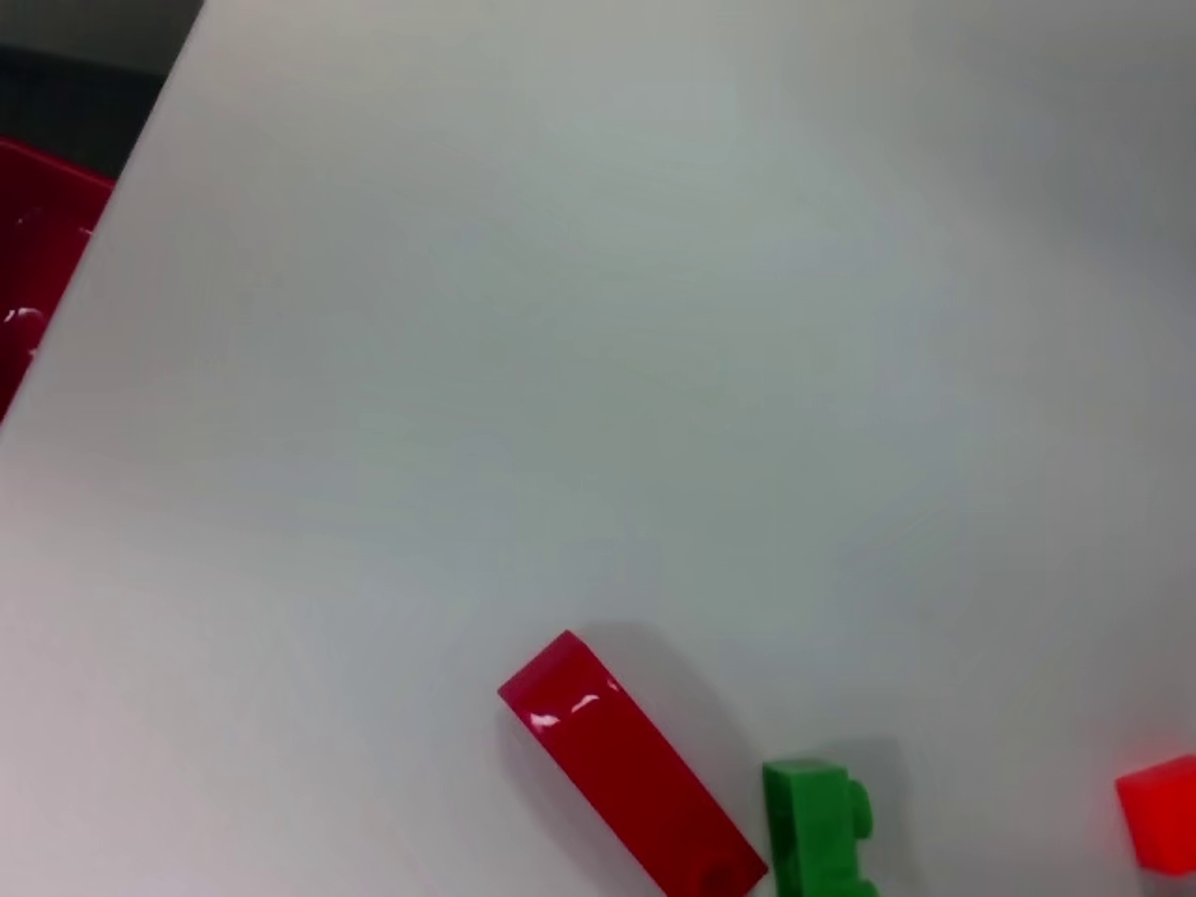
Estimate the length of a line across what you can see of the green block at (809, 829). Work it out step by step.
Actual span ≈ 1.6 cm
Opposite edges: (768, 833), (871, 825)
Span in pixels = √((871 − 768)² + (833 − 825)²) = 103 px
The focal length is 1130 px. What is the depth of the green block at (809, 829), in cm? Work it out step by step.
Distance from the camera = focal length × actual span / span in pixels = 1130 × 1.6 / 103 = 17.6 cm
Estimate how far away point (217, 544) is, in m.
0.181
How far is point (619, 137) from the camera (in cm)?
20.1
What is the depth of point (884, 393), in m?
0.200
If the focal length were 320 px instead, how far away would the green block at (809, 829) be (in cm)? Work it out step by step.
Distance from the camera = focal length × actual span / span in pixels = 320 × 1.6 / 103 = 5.0 cm
